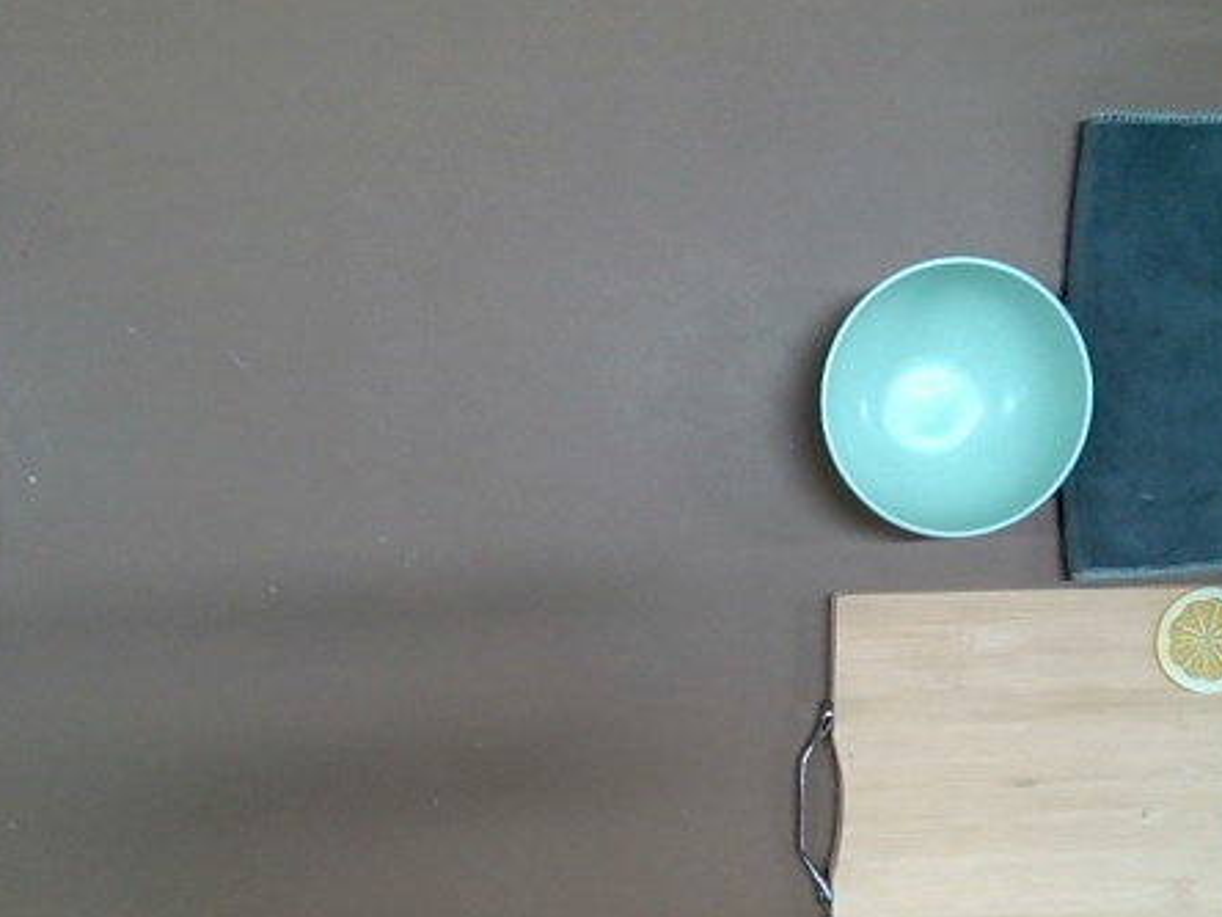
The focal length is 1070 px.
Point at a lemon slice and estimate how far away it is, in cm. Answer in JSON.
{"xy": [1209, 631], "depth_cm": 57.3}
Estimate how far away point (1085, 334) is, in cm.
55.6
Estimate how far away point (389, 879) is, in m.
0.591
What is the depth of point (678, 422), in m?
0.560
